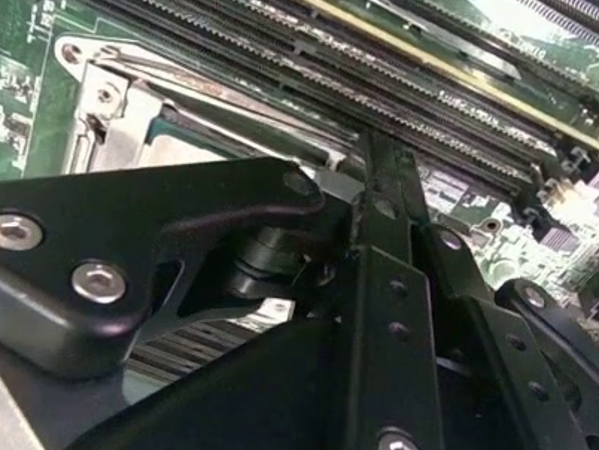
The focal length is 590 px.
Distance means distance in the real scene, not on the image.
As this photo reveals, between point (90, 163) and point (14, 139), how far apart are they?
0.085 ft

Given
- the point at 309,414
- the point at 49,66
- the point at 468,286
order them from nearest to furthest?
1. the point at 309,414
2. the point at 468,286
3. the point at 49,66

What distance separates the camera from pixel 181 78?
157 millimetres

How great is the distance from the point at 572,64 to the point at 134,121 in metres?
0.12

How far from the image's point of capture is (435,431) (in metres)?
0.07

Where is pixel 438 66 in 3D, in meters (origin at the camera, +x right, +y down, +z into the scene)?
(0.034, -0.039, 0.141)

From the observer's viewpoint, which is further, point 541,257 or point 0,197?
point 541,257

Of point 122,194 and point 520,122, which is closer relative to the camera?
point 122,194

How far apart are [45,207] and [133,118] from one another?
87 mm

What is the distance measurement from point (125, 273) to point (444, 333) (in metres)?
0.06

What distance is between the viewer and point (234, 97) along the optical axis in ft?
0.52

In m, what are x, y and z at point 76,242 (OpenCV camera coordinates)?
(-0.028, 0.002, 0.076)

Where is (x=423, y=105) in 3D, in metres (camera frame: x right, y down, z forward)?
(0.032, -0.031, 0.151)

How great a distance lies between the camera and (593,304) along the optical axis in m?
0.17

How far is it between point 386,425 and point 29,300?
0.137ft

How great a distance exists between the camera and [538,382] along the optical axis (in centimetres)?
8.4

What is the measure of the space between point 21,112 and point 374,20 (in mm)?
105

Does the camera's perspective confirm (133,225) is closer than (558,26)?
Yes

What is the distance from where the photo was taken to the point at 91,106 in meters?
0.16

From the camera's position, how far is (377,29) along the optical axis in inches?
5.47

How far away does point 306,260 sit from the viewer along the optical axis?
0.12 metres

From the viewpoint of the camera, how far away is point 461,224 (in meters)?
0.17

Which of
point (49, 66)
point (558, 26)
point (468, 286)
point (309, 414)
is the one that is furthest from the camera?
point (49, 66)
